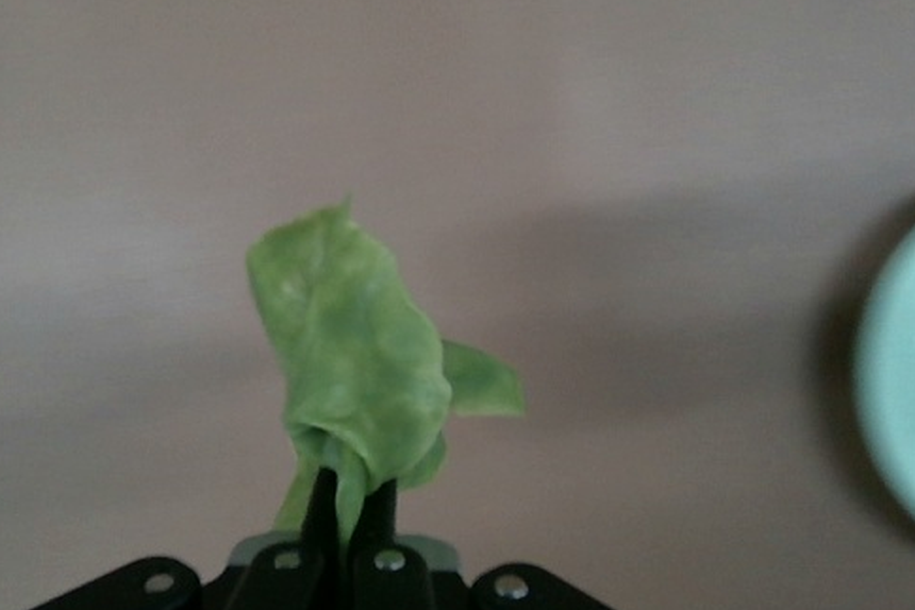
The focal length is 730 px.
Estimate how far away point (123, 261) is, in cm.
41.7
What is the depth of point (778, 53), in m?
0.41
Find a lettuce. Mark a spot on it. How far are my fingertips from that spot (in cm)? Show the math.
Where the fingertips would meet: pixel (356, 526), depth ≈ 16.4 cm
Lettuce: pixel (353, 355), depth ≈ 16.1 cm
Forward = object depth - fingertip depth = 16.1 - 16.4 = -0.3 cm
Right of the fingertips ≈ 0.0 cm
Down from the fingertips ≈ -3.9 cm
Total distance = √(forward² + right² + down²) = √((-0.3)² + 0.0² + (-3.9)²) = 3.9 cm
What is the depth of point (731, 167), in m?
0.41
